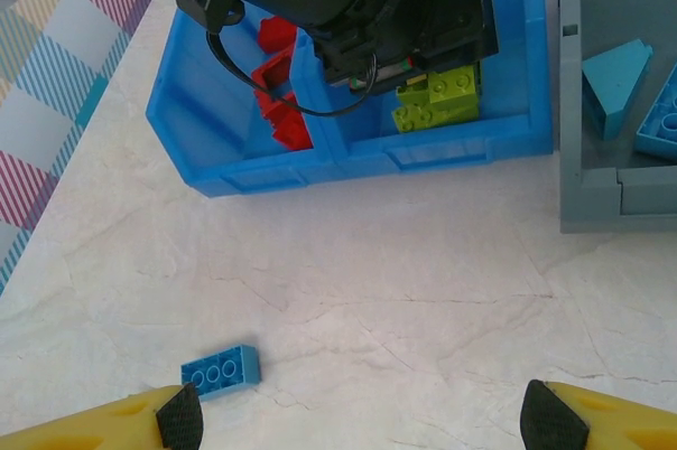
Query: Is the gripper located right or left of the blue wedge at 617,71 in the camera view?
Result: left
Query: Quick check: if the gripper pushes 300 millimetres straight ahead, do the fingertips go beyond the blue wedge at 617,71? Answer yes or no.
Result: yes
